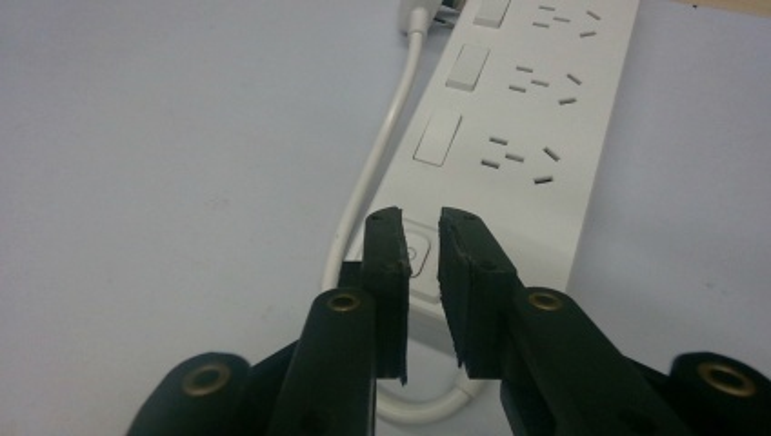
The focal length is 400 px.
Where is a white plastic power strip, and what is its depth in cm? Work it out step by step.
Location: (497, 158)
Opposite edges: (402, 139), (590, 187)
Span in pixels = sqrt((590 - 402)**2 + (187 - 139)**2) = 194 px
Physical span ~ 8.3 cm
Distance from the camera = focal length * physical span / span in pixels = 400 * 8.3 / 194 = 17.1 cm
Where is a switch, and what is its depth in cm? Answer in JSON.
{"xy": [470, 62], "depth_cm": 19.5}
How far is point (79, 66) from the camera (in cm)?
27.2
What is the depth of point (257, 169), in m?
0.216
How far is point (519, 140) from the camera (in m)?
0.174
